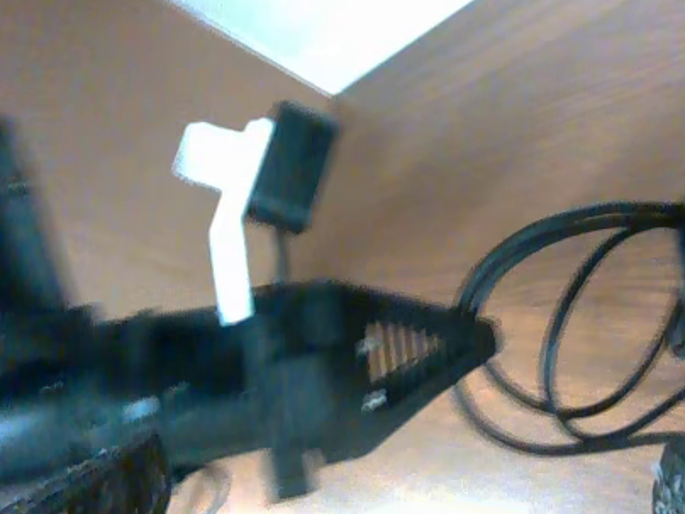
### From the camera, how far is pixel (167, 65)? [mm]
about 951 mm

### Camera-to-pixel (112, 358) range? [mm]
about 185 mm

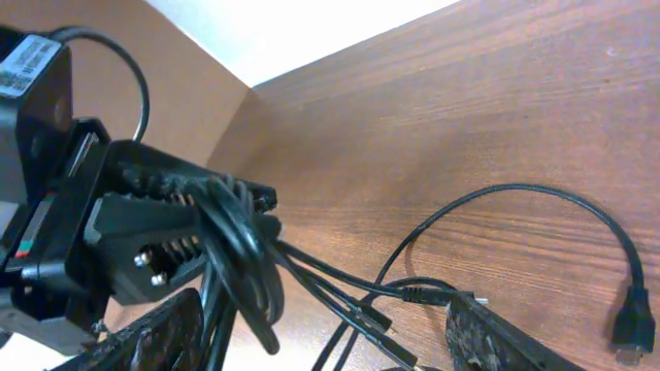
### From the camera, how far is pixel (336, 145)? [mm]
about 566 mm

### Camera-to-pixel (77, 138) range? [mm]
about 162 mm

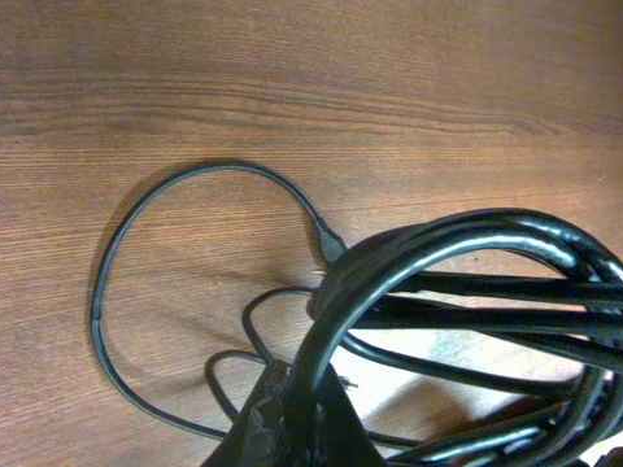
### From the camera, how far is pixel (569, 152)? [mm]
about 547 mm

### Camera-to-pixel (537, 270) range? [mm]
about 504 mm

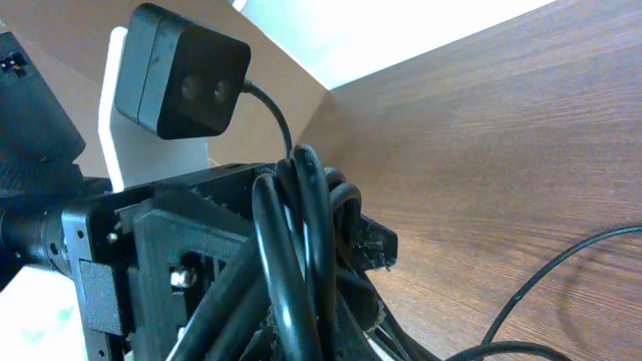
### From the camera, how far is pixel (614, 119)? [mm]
about 332 mm

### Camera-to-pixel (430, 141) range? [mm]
about 536 mm

